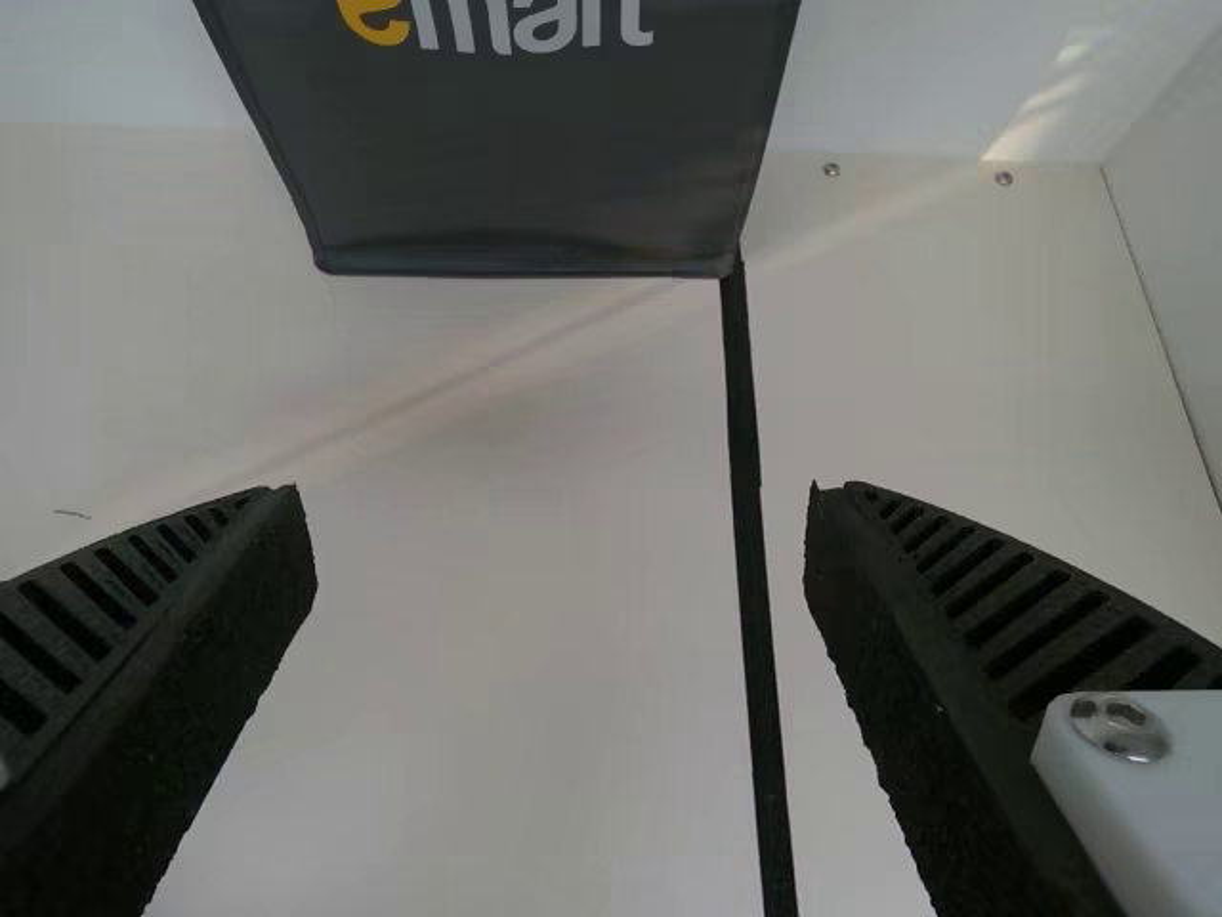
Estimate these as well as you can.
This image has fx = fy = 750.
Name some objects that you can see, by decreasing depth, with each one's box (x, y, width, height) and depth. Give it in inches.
- black strip: [720, 254, 78, 663], 16.5 in
- dark gray bag: [195, 0, 603, 277], 16.3 in

